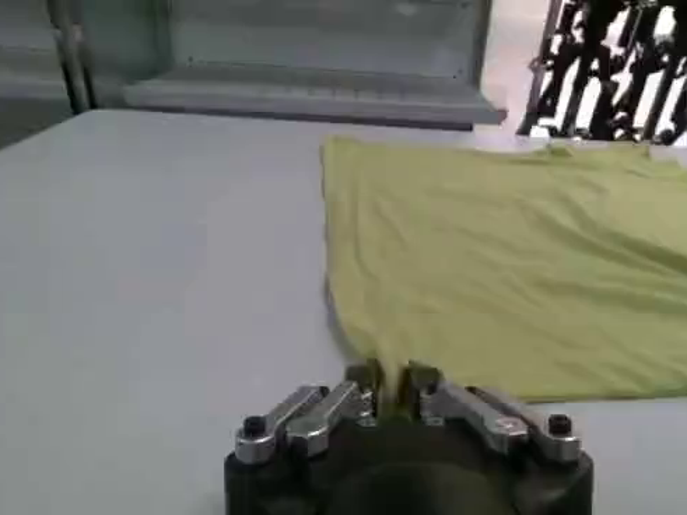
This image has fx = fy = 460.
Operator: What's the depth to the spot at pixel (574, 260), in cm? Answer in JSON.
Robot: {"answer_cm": 34.1}
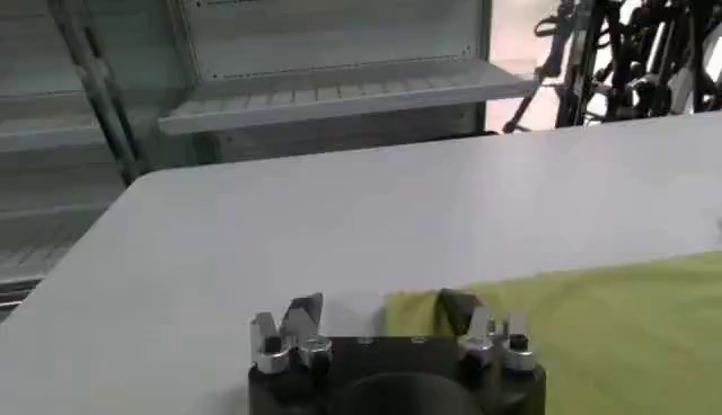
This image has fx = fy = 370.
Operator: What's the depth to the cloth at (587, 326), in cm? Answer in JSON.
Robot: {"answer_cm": 20.3}
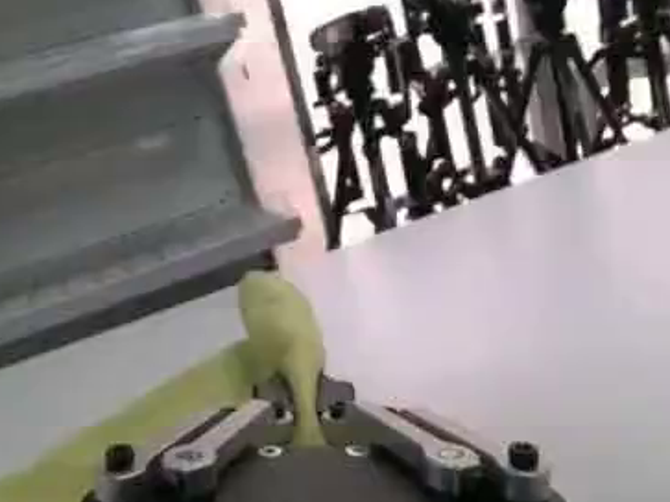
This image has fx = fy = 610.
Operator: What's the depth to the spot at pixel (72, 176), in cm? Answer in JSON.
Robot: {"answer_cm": 125.0}
